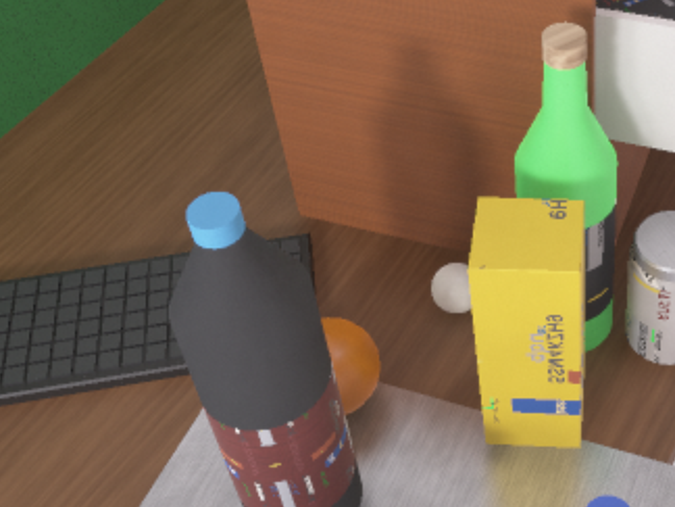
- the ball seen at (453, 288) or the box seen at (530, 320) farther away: The ball
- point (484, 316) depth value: 79.8 centimetres
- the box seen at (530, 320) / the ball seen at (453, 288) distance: 18.9 centimetres
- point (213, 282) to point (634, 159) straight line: 47.4 centimetres
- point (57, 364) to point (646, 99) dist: 52.6 centimetres
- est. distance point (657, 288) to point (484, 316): 15.8 centimetres
